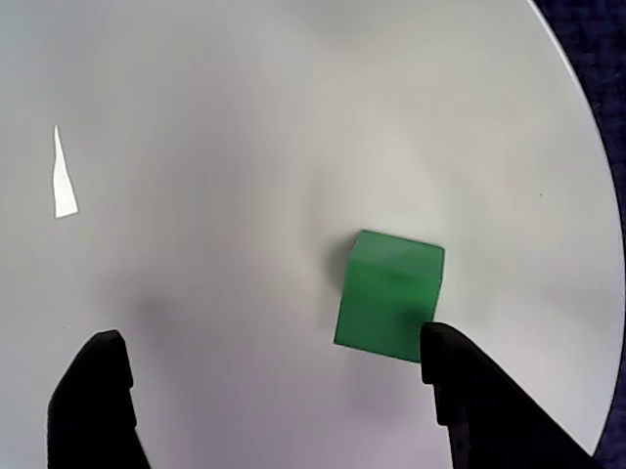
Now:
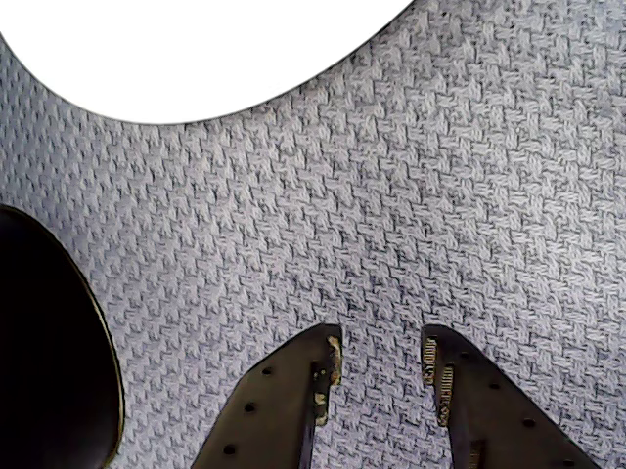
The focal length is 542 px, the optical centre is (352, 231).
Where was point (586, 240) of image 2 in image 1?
out of view
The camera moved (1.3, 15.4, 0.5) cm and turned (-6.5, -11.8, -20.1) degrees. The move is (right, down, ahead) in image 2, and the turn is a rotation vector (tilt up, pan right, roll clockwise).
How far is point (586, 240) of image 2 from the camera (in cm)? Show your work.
Same point in image 1: out of view, so can't triangulate
Depth ≈ 14.9 cm
